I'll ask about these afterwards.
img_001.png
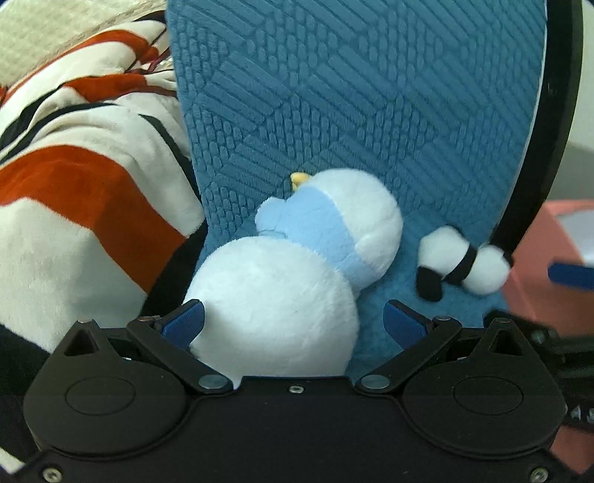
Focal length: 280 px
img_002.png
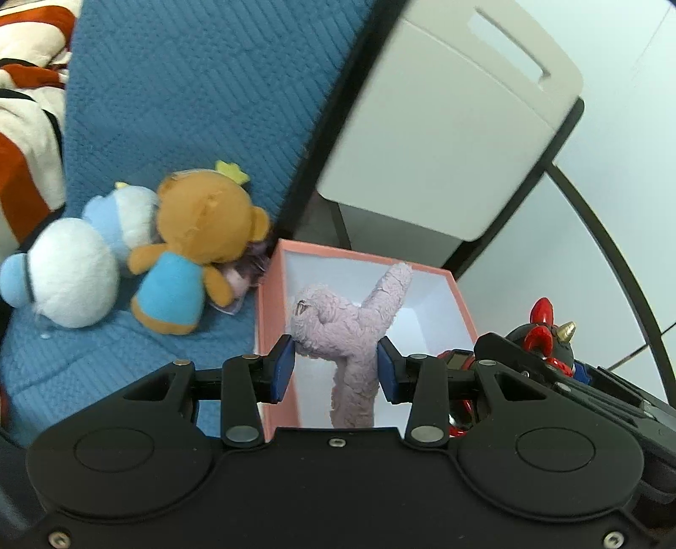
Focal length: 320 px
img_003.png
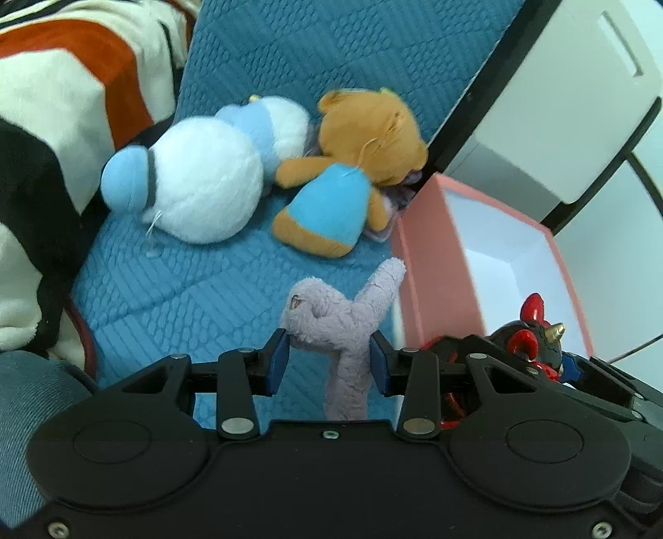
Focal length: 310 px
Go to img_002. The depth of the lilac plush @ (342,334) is 0.134 meters.
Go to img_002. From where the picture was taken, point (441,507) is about 0.040 meters away.
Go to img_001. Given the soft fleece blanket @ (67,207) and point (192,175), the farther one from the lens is point (192,175).
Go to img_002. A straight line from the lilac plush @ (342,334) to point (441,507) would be 0.096 meters long.
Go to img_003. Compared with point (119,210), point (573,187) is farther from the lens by 0.183 meters.
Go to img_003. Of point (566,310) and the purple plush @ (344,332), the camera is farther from point (566,310).
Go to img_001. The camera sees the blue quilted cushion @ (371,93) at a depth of 0.200 meters.
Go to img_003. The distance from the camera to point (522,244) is 0.494 meters.
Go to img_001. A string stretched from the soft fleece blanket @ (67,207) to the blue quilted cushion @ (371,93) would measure 0.285 meters.
